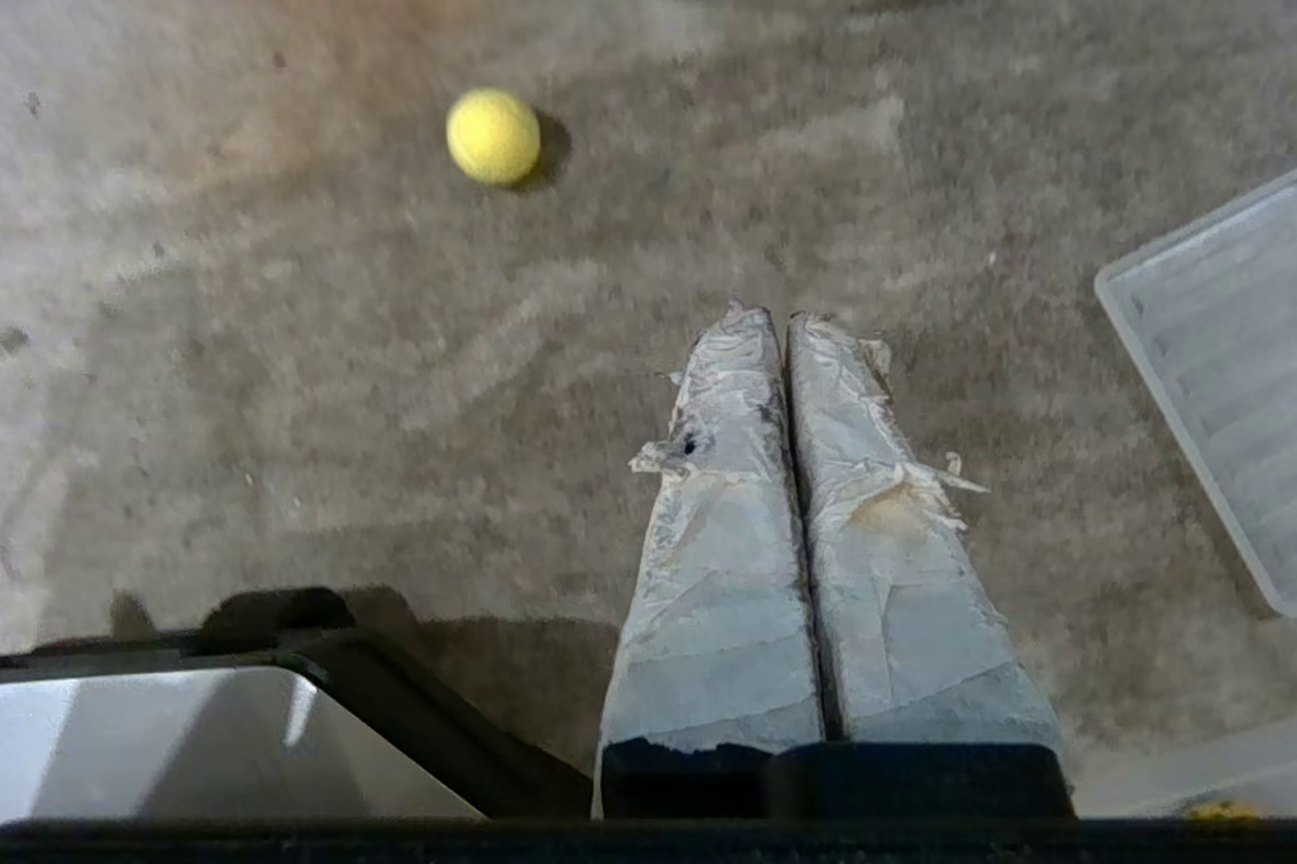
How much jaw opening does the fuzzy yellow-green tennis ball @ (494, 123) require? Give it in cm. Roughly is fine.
7
